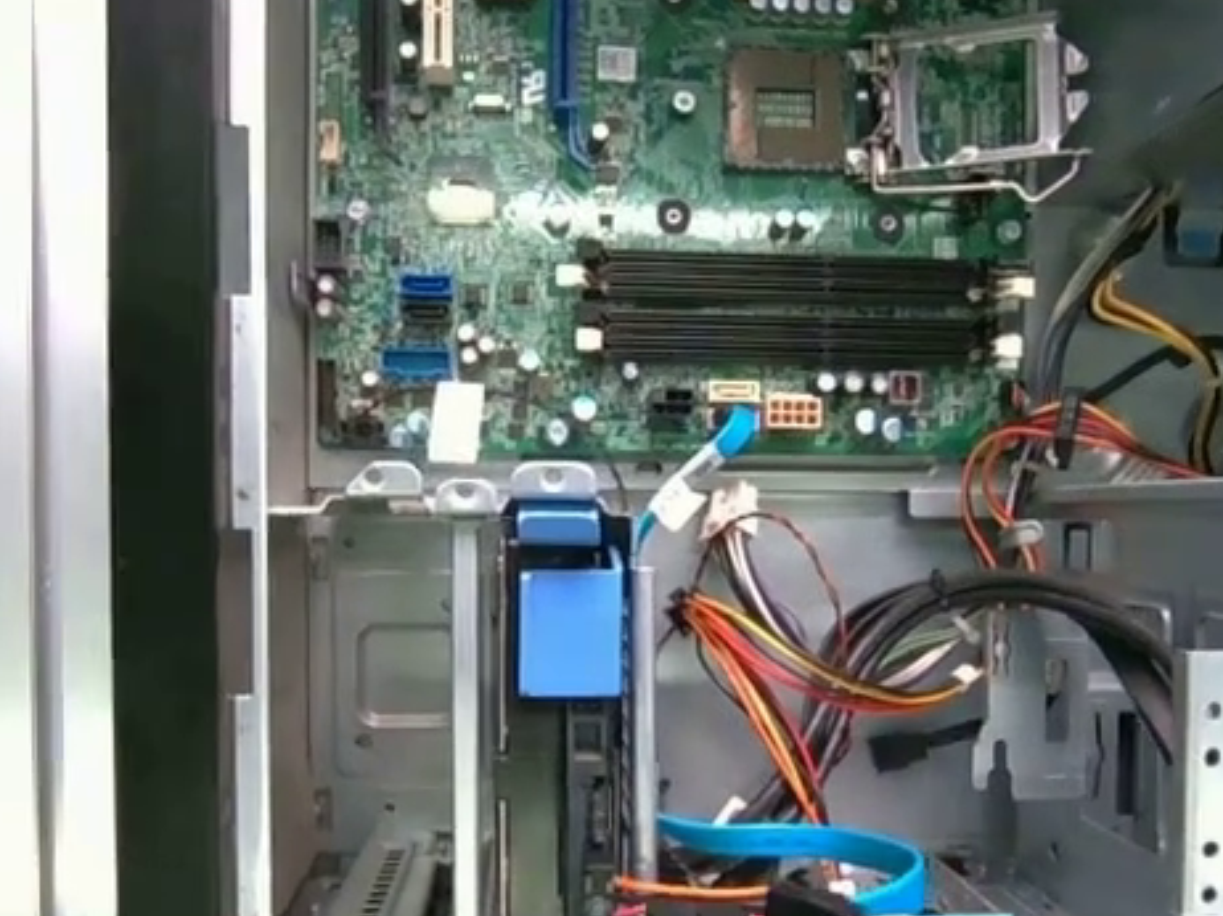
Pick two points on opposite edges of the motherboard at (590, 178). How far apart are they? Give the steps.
Real size ≈ 23.0 cm
Edge pixels: (316, 178), (996, 178)
Size in the image = 996 − 316 = 680 px
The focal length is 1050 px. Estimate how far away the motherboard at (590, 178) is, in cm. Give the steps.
Distance from the camera = focal length × real size ÷ size in the image = 1050 × 23.0 ÷ 680 = 35.5 cm
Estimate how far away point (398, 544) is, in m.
0.366
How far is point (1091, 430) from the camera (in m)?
0.331
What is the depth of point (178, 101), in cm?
19.1
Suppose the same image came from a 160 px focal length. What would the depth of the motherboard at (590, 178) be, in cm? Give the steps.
Distance from the camera = focal length × real size ÷ size in the image = 160 × 23.0 ÷ 680 = 5.4 cm
